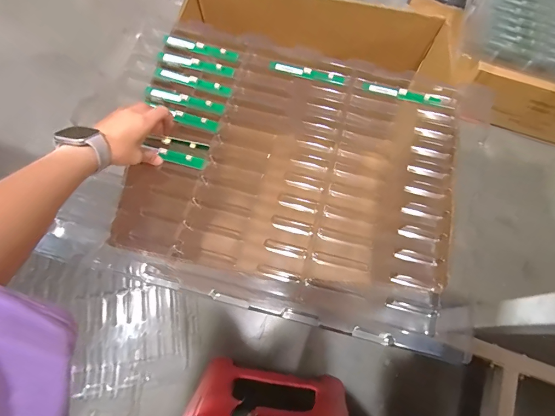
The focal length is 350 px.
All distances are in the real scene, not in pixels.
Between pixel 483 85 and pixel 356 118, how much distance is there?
71.0 cm

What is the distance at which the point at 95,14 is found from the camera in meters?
1.45

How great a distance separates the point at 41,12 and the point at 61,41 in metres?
0.13

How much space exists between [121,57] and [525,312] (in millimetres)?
741

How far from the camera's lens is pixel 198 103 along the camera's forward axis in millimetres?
607

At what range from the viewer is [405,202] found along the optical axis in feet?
1.78

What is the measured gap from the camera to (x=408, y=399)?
91.7 centimetres

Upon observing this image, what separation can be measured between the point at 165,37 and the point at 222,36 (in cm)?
10.3

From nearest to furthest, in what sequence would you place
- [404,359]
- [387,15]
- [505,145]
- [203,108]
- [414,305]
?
[414,305] < [203,108] < [387,15] < [404,359] < [505,145]

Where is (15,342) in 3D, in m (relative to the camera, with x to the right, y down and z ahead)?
(-0.167, 0.086, 0.236)

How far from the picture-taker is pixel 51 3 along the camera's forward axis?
1.43m

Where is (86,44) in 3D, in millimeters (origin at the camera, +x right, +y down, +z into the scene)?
(-764, -663, 1471)

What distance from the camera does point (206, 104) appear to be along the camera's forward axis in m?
0.60

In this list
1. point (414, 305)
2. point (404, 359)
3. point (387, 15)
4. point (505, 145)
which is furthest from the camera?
point (505, 145)

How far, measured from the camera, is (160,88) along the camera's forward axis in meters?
0.62

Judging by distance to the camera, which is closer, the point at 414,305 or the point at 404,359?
the point at 414,305

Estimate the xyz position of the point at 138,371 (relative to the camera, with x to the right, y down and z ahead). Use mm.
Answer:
(-368, 436, 962)

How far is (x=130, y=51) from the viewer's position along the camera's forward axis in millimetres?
625

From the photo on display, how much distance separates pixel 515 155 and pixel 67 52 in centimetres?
172.6

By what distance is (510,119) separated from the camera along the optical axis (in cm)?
110.7

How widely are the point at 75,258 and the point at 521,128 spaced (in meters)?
1.46

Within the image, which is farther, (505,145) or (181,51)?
(505,145)

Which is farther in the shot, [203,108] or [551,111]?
[551,111]
